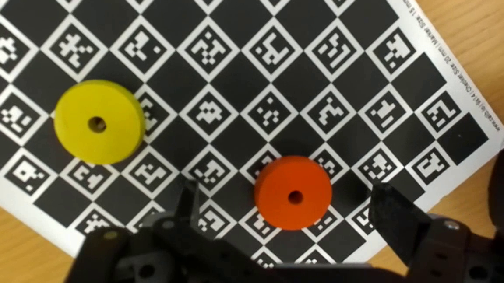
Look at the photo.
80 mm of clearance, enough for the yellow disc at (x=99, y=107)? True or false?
True
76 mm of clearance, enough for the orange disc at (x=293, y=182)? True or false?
True
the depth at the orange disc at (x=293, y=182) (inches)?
5.9 in
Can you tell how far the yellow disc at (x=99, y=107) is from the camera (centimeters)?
13.2 cm
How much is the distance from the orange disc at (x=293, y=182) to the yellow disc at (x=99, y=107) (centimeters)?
9.1 cm
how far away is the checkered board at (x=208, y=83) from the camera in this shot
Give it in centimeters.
14.3 cm
